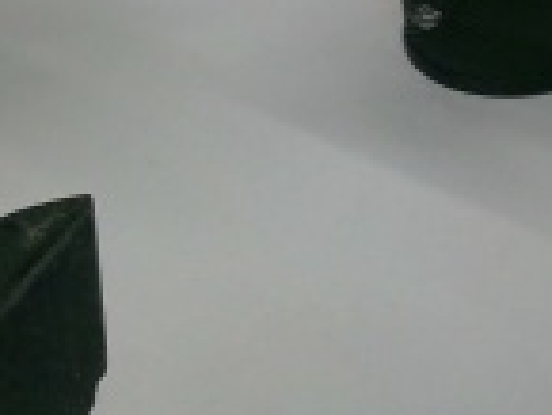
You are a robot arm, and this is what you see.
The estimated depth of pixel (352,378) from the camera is 212 mm.
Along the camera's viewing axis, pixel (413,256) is 236 mm out.
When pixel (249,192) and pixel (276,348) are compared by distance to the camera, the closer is pixel (276,348).
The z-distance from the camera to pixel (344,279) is 235 mm.
